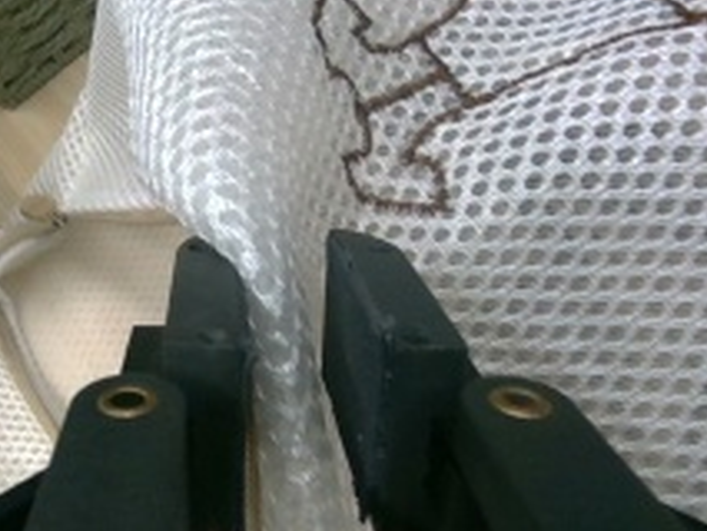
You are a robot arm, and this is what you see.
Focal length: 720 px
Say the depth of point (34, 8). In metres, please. Looks like 0.265 m.
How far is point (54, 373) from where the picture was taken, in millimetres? Close to 225 mm.
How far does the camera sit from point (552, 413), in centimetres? The depth is 7.5 cm.
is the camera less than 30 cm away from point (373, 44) yep
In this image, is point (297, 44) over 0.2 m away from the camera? nope
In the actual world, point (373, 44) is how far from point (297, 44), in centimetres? Roughly 2.7 cm in a straight line.
